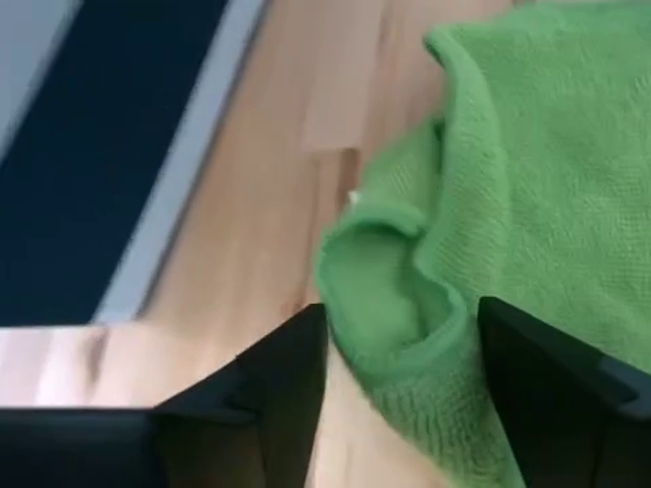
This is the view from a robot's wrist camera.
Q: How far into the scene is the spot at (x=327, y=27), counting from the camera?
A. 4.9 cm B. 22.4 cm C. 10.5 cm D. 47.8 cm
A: B. 22.4 cm
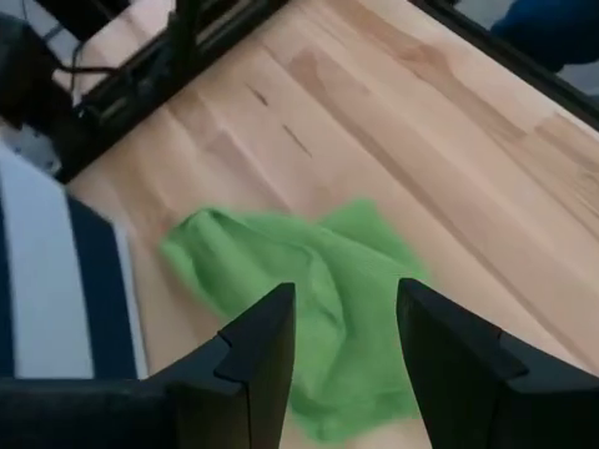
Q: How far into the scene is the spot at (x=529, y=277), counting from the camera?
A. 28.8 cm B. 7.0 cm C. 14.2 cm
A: A. 28.8 cm
